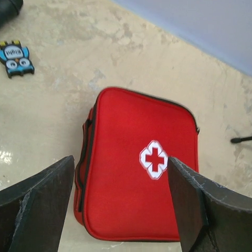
[INFO] sensor-to-medicine kit at [138, 173] distance: 33.0 centimetres
[INFO] depth margin pixel [63, 79] over pixel [215, 232]: 37.3 centimetres
[INFO] range to pixel [176, 32]: 64.9 centimetres
[INFO] nearer of pixel [40, 206] and pixel [128, 130]: pixel [40, 206]
[INFO] Euclidean distance pixel [40, 206] to the medicine kit at [138, 173]: 24.8 centimetres
